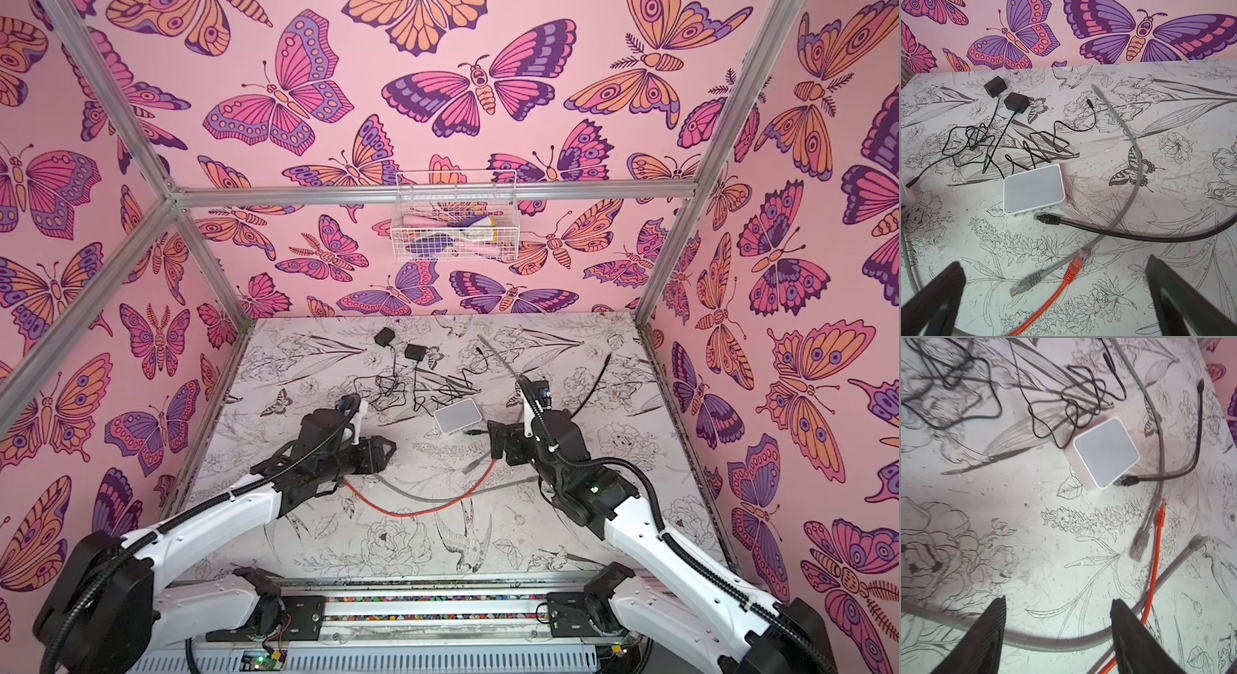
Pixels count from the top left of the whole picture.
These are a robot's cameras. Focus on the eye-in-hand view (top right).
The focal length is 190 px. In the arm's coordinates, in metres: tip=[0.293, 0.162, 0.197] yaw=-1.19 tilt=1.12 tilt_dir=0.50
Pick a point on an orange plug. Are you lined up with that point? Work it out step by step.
Orange plug: pixel (1072, 269)
Spot straight below the gripper: (1086, 297)
Offset right in the image ≈ -0.014 m
Offset up in the image ≈ 0.027 m
Image right, in the arm's axes = (cos(yaw), sin(yaw)) = (cos(-1.19), sin(-1.19)) = (0.372, -0.928)
Image up, in the arm's axes = (-sin(yaw), cos(yaw)) = (0.928, 0.372)
Move = offset right × image right + offset up × image up = -0.014 × (0.372, -0.928) + 0.027 × (0.928, 0.372) = (0.020, 0.023) m
Target = tip + move = (0.293, 0.162) + (0.020, 0.023) = (0.313, 0.185) m
Length of the move = √(0.020² + 0.023²) = 0.030 m
Lined up (within 0.02 m)? 0.030 ≥ 0.02, so no
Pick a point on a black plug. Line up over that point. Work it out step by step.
Black plug: pixel (1046, 218)
Spot straight below the gripper: (1086, 297)
Offset right in the image ≈ -0.050 m
Offset up in the image ≈ 0.094 m
Image right, in the arm's axes = (cos(yaw), sin(yaw)) = (cos(-1.19), sin(-1.19)) = (0.372, -0.928)
Image up, in the arm's axes = (-sin(yaw), cos(yaw)) = (0.928, 0.372)
Move = offset right × image right + offset up × image up = -0.050 × (0.372, -0.928) + 0.094 × (0.928, 0.372) = (0.069, 0.081) m
Target = tip + move = (0.293, 0.162) + (0.069, 0.081) = (0.362, 0.243) m
Length of the move = √(0.069² + 0.081²) = 0.106 m
Lined up already (within 0.02 m)? 0.106 ≥ 0.02, so no
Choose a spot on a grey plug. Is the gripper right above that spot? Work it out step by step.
Grey plug: pixel (1025, 283)
Spot straight below the gripper: (1086, 297)
Offset right in the image ≈ -0.081 m
Offset up in the image ≈ 0.015 m
Image right, in the arm's axes = (cos(yaw), sin(yaw)) = (cos(-1.19), sin(-1.19)) = (0.372, -0.928)
Image up, in the arm's axes = (-sin(yaw), cos(yaw)) = (0.928, 0.372)
Move = offset right × image right + offset up × image up = -0.081 × (0.372, -0.928) + 0.015 × (0.928, 0.372) = (-0.016, 0.081) m
Target = tip + move = (0.293, 0.162) + (-0.016, 0.081) = (0.277, 0.243) m
Length of the move = √((-0.016)² + 0.081²) = 0.083 m
Lined up (within 0.02 m)? 0.083 ≥ 0.02, so no
